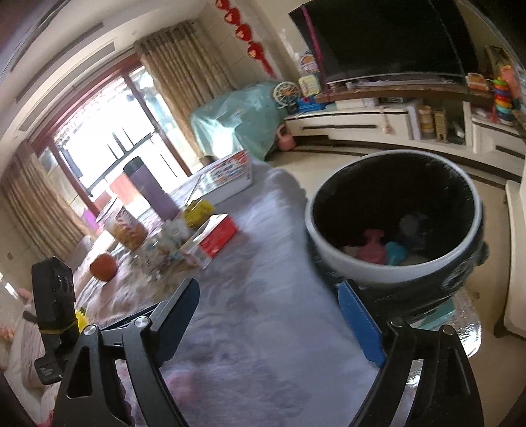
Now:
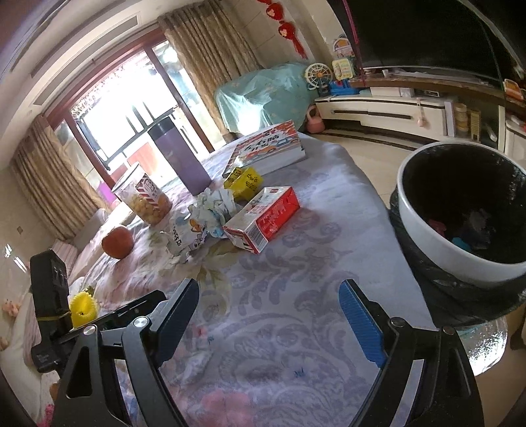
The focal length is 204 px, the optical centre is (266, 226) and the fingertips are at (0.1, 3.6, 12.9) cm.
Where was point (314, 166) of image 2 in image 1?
[255, 193]
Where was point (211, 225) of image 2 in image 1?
[172, 249]
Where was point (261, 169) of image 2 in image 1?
[213, 200]
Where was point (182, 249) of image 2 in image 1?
[152, 270]
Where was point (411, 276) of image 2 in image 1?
[310, 281]
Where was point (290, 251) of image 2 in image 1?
[225, 266]
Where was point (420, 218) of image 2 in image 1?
[322, 238]
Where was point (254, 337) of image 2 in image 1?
[198, 330]
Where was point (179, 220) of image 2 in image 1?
[149, 247]
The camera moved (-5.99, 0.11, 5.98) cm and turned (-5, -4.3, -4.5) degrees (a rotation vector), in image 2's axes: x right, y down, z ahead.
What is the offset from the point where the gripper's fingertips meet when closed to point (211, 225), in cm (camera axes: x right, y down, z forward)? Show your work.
Match in image 1: (172, 249)
Lens distortion: too large to triangulate
Depth by eye ≈ 25.5 cm
Right of the camera ≈ -7.1 cm
Down from the camera ≈ 0.0 cm
From the fingertips = (right, down, depth) - fingertips = (-7.1, 0.0, 25.5) - (0.1, 3.6, 12.9) = (-7.2, -3.6, 12.6) cm
Between the fingers? no
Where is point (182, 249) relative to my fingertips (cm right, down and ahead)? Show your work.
Match in image 1: (152, 270)
Lens distortion: too large to triangulate
Depth by eye ≈ 26.2 cm
Right of the camera ≈ -11.6 cm
Down from the camera ≈ 3.3 cm
From the fingertips = (right, down, depth) - fingertips = (-11.6, 3.3, 26.2) - (0.1, 3.6, 12.9) = (-11.7, -0.3, 13.3) cm
Between the fingers? no
